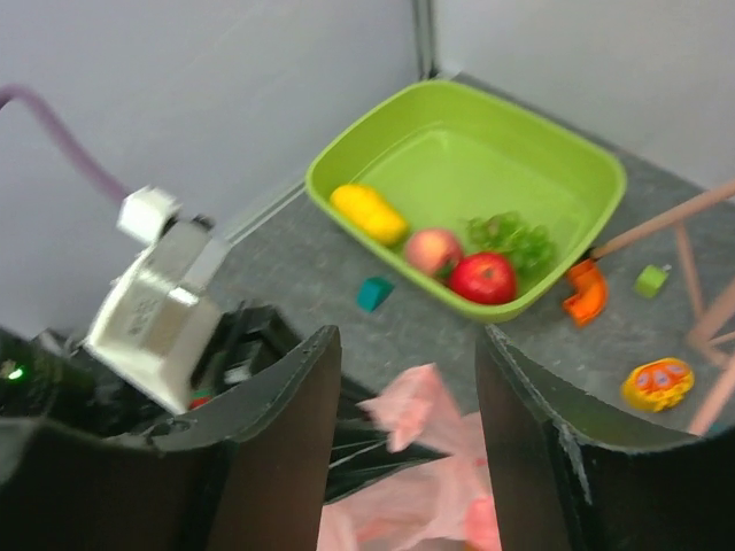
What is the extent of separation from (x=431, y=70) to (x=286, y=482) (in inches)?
35.65

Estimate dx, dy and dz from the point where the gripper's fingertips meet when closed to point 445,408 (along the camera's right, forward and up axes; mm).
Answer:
(26, 94, -48)

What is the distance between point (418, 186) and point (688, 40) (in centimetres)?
37.1

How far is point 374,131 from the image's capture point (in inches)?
27.90

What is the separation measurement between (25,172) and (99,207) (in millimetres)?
89

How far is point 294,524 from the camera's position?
0.092 m

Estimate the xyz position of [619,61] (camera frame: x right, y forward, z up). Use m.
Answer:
(0.331, 0.620, 0.281)

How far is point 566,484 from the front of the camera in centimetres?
6.0

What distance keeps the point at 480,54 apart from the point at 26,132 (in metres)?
0.629

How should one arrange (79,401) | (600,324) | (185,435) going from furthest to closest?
(600,324) → (79,401) → (185,435)

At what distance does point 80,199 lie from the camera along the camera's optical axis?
0.618 meters

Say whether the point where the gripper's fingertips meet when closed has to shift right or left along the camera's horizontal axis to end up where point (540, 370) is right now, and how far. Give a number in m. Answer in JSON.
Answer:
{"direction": "right", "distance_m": 0.024}

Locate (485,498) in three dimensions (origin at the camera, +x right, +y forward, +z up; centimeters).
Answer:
(7.0, 28.8, -13.3)

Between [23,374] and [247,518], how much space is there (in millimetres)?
189

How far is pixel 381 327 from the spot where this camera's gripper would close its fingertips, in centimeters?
45.5

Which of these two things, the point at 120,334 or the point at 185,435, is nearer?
the point at 185,435

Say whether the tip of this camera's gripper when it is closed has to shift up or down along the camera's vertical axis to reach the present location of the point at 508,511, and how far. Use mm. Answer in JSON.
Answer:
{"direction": "down", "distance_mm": 31}

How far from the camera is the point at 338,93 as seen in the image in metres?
0.798

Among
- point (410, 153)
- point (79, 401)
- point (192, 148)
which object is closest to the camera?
point (79, 401)

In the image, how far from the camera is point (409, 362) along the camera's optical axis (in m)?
0.570

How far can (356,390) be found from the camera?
0.831 feet

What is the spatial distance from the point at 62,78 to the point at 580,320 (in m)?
0.609

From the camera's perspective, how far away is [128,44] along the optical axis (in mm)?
554

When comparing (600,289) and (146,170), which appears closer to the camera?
(600,289)

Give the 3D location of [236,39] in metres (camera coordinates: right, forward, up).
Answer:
(-0.162, 0.634, 0.295)

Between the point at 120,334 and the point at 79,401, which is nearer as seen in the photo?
the point at 120,334

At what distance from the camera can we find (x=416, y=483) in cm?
29.2
